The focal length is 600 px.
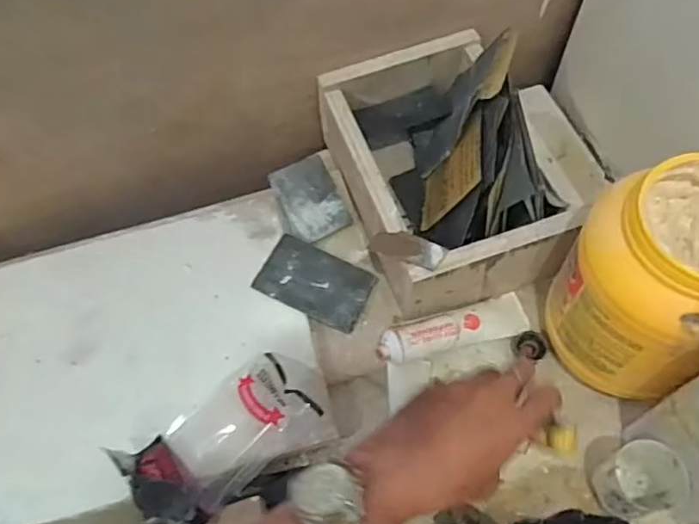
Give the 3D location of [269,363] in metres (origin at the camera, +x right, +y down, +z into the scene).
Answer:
(-0.079, 0.100, 0.594)

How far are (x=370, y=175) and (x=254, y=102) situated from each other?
18.1cm

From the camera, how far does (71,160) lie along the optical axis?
72.0 cm

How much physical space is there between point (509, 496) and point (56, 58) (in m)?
0.60

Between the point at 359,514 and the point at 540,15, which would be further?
the point at 540,15

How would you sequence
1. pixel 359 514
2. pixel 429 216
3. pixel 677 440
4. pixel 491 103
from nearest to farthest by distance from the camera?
pixel 359 514 < pixel 677 440 < pixel 491 103 < pixel 429 216

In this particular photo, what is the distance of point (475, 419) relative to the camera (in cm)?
41.7

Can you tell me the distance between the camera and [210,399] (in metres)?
0.59

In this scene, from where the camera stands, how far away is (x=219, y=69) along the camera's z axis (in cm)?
64.6

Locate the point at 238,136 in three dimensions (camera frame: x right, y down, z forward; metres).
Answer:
(-0.141, -0.159, 0.763)

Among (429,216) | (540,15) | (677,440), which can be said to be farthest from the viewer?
(540,15)

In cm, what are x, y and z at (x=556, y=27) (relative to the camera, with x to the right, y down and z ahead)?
(26.3, -29.9, 77.0)

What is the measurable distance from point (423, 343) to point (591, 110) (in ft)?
1.35

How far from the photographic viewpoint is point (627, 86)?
71.2cm

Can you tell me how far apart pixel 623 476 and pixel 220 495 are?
0.37 metres

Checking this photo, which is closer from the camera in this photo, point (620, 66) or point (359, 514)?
point (359, 514)

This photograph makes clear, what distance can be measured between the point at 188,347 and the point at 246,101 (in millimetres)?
291

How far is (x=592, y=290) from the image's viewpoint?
0.51 meters

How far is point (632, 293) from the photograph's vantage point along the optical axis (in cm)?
47.4

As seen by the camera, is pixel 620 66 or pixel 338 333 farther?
pixel 620 66

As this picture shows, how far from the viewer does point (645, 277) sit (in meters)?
0.46

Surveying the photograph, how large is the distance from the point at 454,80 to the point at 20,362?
0.59m

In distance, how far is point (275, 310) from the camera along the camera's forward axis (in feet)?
2.08
